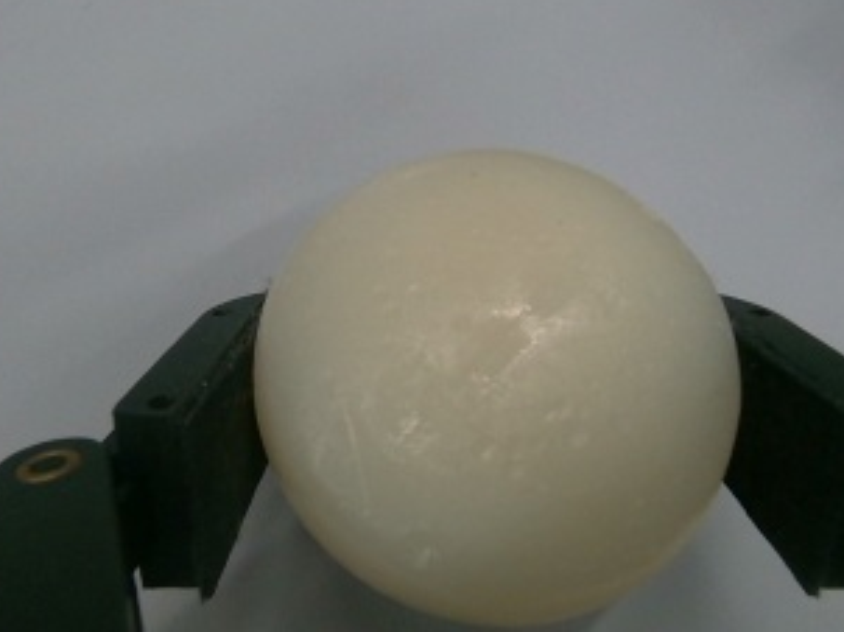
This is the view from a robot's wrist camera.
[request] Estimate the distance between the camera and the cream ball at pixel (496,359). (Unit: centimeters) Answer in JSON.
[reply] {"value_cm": 6.9}
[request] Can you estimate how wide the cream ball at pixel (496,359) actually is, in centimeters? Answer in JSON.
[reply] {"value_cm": 6.0}
